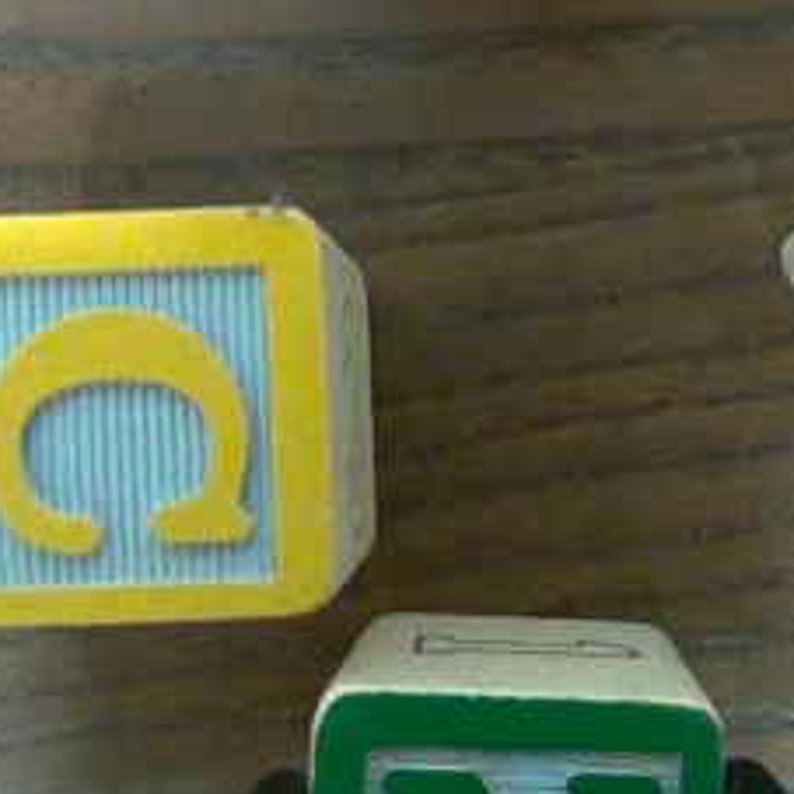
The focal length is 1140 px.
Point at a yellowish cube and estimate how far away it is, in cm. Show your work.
Pixel: (145, 365)
Edge pixels: (137, 216), (152, 621)
Size in the image = sqrt((152 - 137)^2 + (621 - 216)^2) = 405 px
True size: about 2.9 cm
Depth = focal length * true size / size in the image = 1140 * 2.9 / 405 = 8.2 cm
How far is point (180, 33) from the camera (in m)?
0.110
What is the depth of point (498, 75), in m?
0.111
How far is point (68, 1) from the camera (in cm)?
11.0
